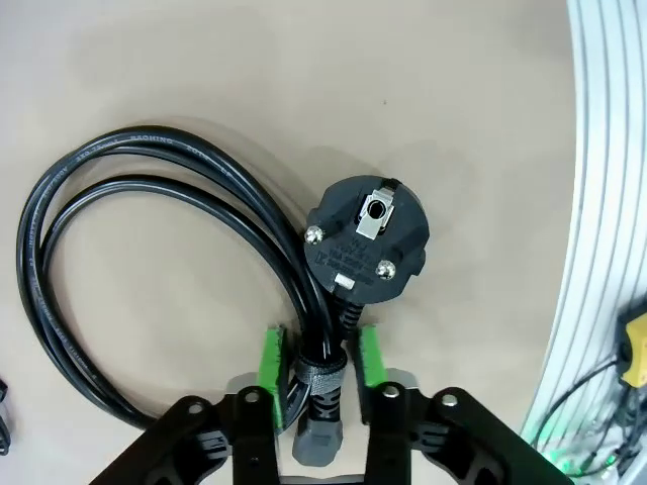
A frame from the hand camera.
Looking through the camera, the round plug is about 10.2 cm away.
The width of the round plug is 3.5 cm.
